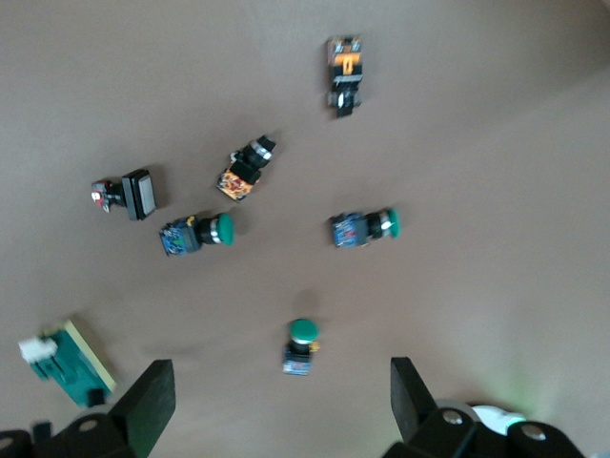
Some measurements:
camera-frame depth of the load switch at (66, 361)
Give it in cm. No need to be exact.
46 centimetres
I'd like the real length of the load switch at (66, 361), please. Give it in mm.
123 millimetres
